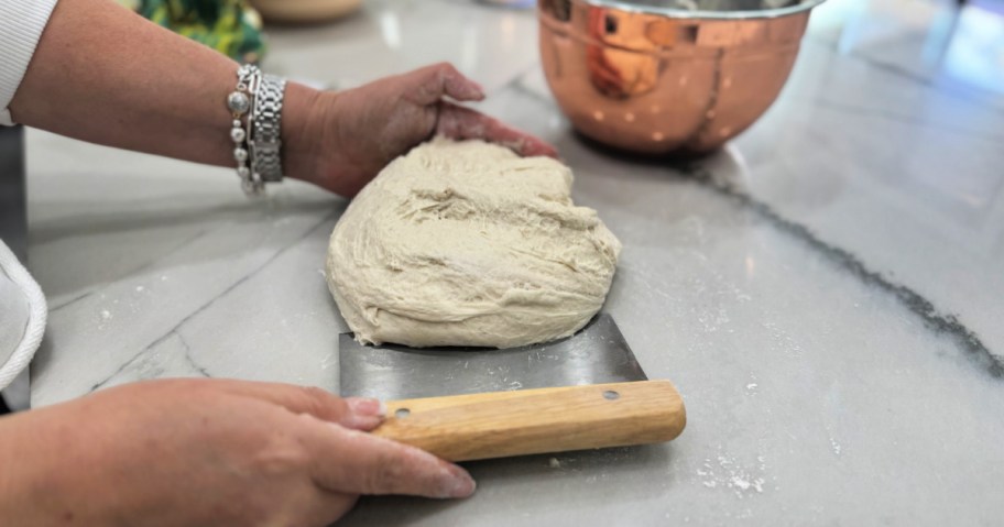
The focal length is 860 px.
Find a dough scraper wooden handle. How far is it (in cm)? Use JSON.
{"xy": [538, 420], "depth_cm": 35.0}
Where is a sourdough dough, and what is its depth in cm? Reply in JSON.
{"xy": [470, 251], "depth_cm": 41.8}
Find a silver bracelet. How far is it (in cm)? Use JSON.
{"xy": [242, 128], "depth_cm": 48.9}
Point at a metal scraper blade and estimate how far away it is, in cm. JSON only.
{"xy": [488, 366], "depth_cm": 40.1}
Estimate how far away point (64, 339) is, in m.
0.421
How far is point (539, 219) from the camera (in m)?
0.445
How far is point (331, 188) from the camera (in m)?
0.527
